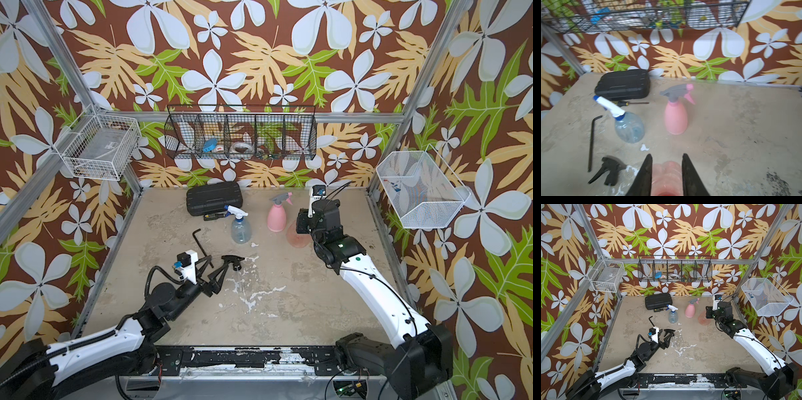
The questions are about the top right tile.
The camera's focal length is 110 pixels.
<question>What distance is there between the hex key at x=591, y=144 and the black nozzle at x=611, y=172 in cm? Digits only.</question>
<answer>15.3</answer>
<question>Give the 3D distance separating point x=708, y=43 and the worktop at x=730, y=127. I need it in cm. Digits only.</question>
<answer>30.5</answer>
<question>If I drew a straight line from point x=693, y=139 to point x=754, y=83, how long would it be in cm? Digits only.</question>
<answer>38.5</answer>
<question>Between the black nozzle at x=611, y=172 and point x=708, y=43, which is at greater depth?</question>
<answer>point x=708, y=43</answer>
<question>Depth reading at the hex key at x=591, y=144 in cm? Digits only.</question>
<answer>40.7</answer>
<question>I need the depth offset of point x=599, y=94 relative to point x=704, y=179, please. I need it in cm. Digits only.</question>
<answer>16.0</answer>
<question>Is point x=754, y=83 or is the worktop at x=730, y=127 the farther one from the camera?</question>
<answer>point x=754, y=83</answer>
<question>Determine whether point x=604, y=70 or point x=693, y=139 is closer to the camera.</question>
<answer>point x=693, y=139</answer>
